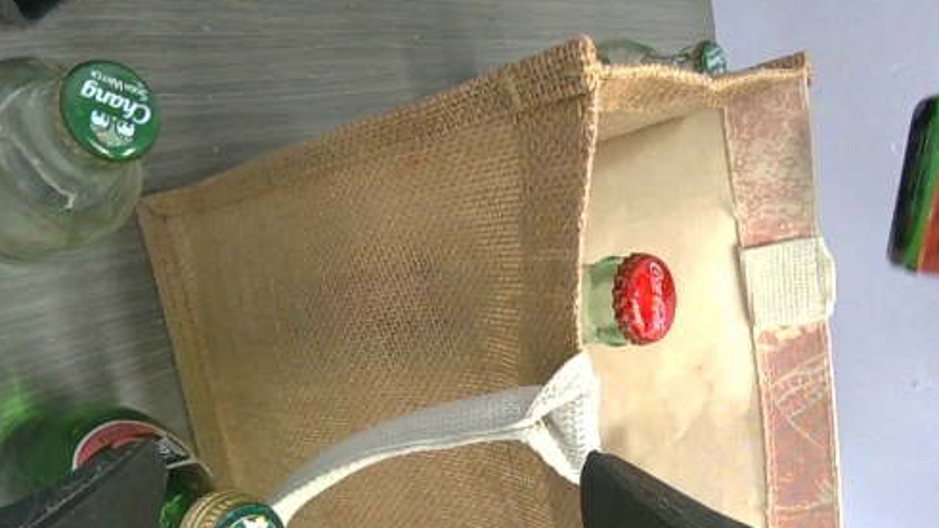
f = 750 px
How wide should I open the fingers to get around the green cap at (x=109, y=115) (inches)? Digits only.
1.0
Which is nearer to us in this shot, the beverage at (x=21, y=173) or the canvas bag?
beverage
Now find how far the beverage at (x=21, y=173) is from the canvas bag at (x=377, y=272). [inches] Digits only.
4.6
